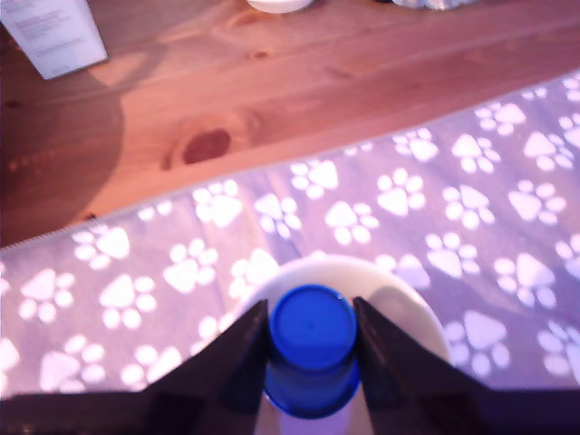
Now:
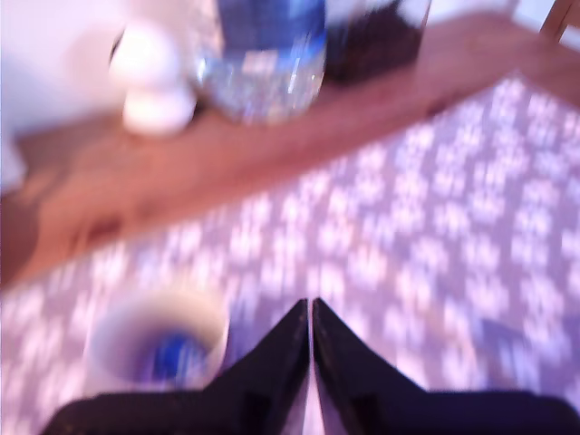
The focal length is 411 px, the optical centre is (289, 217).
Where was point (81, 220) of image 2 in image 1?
[175, 135]
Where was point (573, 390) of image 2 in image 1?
out of view
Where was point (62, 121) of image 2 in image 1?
out of view
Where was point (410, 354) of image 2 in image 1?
out of view
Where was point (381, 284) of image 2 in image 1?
out of view
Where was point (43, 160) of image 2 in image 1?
[125, 45]
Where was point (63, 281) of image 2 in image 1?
[155, 218]
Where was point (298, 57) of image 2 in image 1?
out of view
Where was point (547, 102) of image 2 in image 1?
out of view
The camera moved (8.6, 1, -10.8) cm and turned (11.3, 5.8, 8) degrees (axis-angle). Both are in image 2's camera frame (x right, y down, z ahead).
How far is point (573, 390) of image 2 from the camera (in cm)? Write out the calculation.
Match in image 1: out of view, so can't triangulate
Depth by eye ≈ 28.0 cm
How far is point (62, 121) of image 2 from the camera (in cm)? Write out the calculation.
Match in image 1: out of view, so can't triangulate
Depth by eye ≈ 52.5 cm
